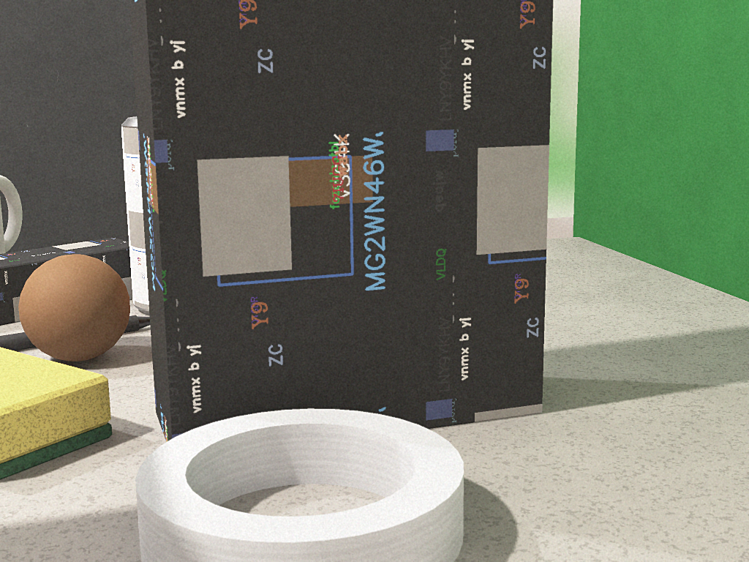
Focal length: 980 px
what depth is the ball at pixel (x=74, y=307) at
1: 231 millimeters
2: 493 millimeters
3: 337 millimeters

2

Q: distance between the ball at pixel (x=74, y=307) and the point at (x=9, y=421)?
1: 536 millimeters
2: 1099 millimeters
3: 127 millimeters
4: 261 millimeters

3

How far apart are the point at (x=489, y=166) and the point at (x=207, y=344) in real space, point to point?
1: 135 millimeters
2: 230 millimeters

1

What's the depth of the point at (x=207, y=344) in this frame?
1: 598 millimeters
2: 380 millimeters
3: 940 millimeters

2

